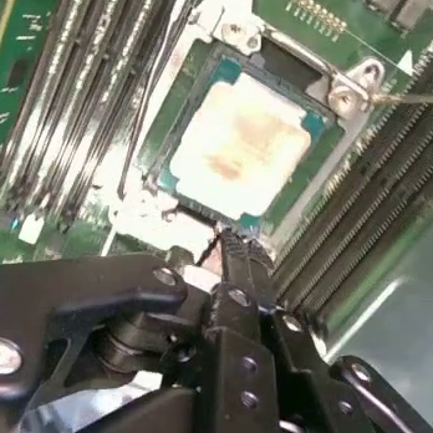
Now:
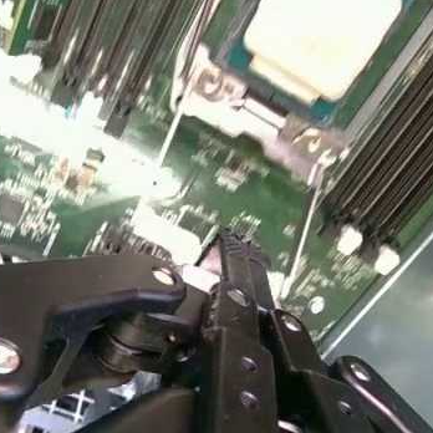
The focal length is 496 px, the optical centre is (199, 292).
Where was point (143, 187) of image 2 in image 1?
hidden
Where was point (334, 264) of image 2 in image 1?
hidden
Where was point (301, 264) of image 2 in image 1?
hidden
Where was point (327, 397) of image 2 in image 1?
on the gripper
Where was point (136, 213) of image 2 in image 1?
hidden
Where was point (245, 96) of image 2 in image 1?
[176, 210]
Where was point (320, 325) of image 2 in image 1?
hidden
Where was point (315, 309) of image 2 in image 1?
hidden
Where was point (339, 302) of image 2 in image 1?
hidden
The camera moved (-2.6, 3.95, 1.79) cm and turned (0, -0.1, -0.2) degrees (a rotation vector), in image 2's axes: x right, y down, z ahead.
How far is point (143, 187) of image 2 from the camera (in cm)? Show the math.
Same point in image 1: hidden, so can't triangulate
Depth ≈ 20.6 cm
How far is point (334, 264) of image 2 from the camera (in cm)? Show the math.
Same point in image 1: hidden, so can't triangulate
Depth ≈ 22.9 cm
